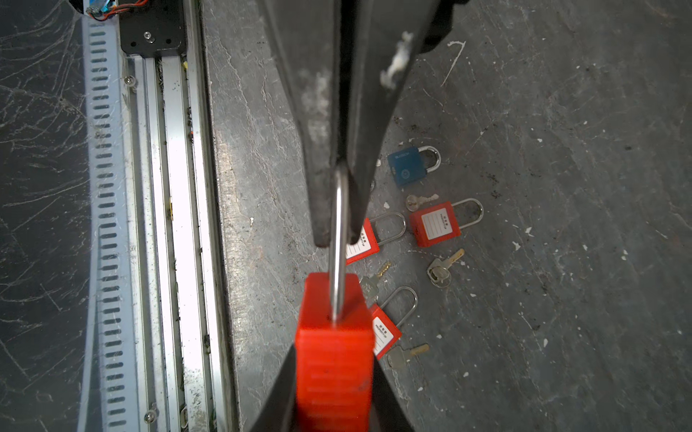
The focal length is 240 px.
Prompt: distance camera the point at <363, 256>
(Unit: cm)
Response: It's roughly 27 cm from the lens.

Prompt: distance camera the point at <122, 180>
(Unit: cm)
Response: It's roughly 28 cm from the lens.

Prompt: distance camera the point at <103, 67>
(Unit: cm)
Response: It's roughly 29 cm from the lens.

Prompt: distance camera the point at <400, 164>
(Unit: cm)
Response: It's roughly 29 cm from the lens.

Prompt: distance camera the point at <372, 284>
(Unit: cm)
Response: It's roughly 28 cm from the lens.

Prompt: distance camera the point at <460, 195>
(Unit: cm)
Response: It's roughly 30 cm from the lens.

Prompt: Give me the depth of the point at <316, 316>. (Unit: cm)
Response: The camera is 7 cm from the point at <316, 316>.

